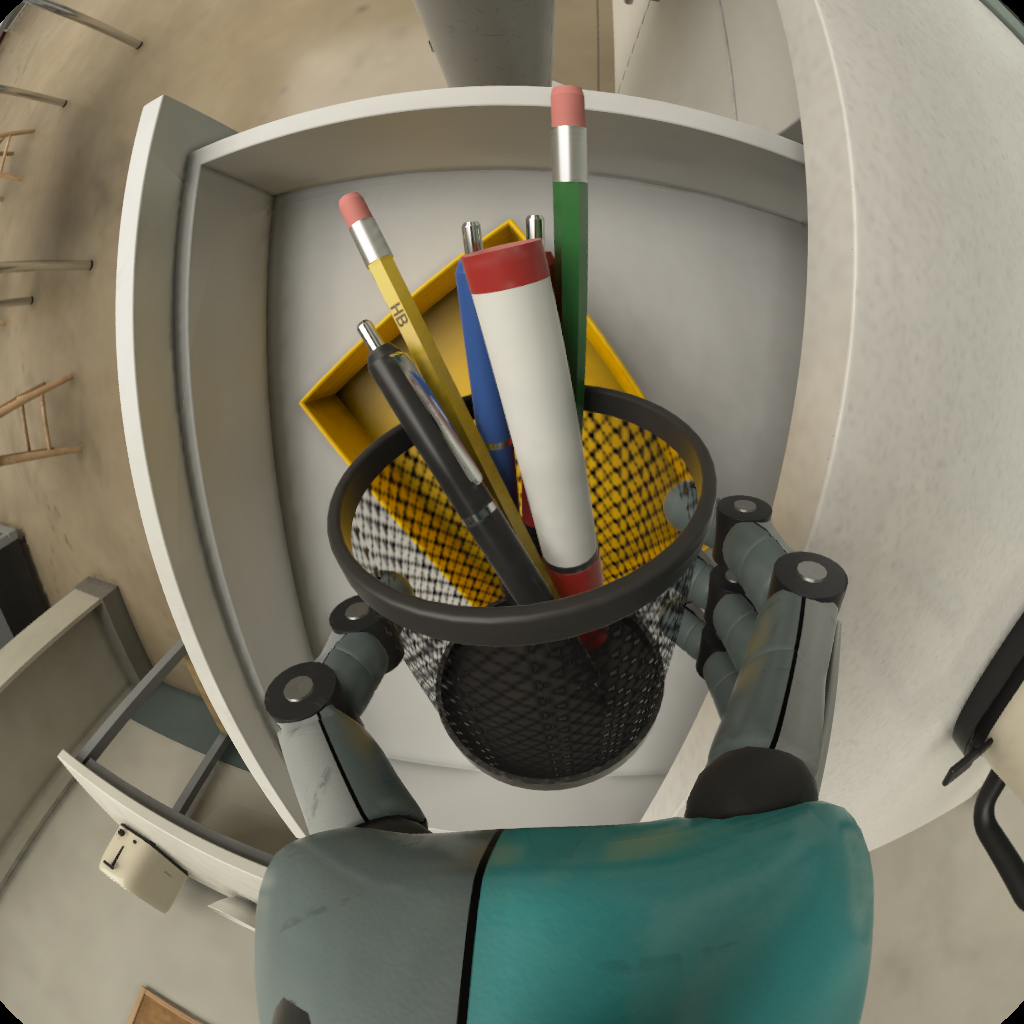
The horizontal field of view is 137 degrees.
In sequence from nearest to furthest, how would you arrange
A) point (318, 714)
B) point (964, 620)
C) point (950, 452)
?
point (318, 714), point (950, 452), point (964, 620)

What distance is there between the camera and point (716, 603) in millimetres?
95

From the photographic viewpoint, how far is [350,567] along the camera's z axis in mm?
69

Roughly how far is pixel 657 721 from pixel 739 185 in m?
0.421

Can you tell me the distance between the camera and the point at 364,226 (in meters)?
0.089

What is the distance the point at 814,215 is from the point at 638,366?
0.144 metres

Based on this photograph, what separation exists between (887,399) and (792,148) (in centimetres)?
13.3

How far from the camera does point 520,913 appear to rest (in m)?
0.022

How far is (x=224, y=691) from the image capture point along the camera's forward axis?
226 millimetres

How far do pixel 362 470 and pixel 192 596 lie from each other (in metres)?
0.196

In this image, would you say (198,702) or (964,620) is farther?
(198,702)

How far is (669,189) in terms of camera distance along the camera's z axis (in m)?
0.193

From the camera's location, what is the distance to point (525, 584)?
113 millimetres

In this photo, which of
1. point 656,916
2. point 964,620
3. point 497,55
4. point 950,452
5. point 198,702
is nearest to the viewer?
point 656,916

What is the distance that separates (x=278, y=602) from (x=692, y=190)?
401 millimetres

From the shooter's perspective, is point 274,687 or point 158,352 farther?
point 158,352

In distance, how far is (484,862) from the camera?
0.092 ft

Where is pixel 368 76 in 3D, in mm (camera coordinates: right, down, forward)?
(-381, -1156, 660)

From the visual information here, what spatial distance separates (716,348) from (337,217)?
25.2 cm

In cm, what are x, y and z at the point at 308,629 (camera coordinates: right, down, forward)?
(-17.5, 10.1, 33.0)

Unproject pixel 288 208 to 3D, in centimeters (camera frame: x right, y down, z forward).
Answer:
(-14.8, -20.1, 20.5)

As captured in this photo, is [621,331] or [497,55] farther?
[497,55]

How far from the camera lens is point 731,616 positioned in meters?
0.086
